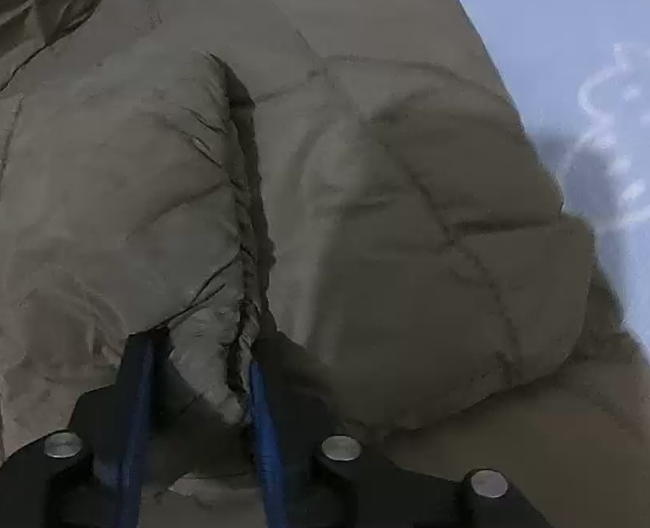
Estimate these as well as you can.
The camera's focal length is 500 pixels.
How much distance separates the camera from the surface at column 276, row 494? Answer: Approximately 7.6 centimetres.
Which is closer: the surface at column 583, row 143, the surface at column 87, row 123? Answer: The surface at column 87, row 123.
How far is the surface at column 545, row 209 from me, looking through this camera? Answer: Approximately 13.3 centimetres.
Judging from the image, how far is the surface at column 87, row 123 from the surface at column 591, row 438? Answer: Approximately 16.5 centimetres.
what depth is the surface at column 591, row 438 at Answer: Approximately 12.1 centimetres.
